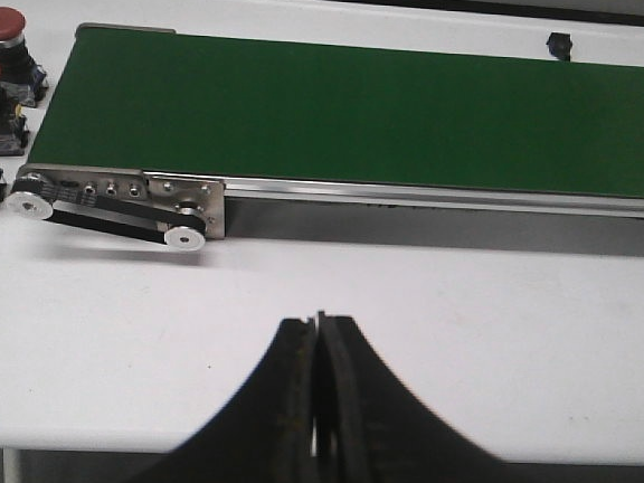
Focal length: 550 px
| depth of the surface at (12, 427) | 32.8 cm |
| nearer to lens (the surface at (195, 365) / the surface at (571, 16)) | the surface at (195, 365) |
| the surface at (149, 110) distance to camera | 39.2 cm |
| line length the surface at (149, 110) to the surface at (571, 16) | 51.3 cm |
| sensor-to-surface at (452, 181) distance | 38.1 cm |
| distance between the surface at (12, 427) and the surface at (120, 243) | 13.9 cm |
| the surface at (13, 378) camera distance | 34.4 cm |
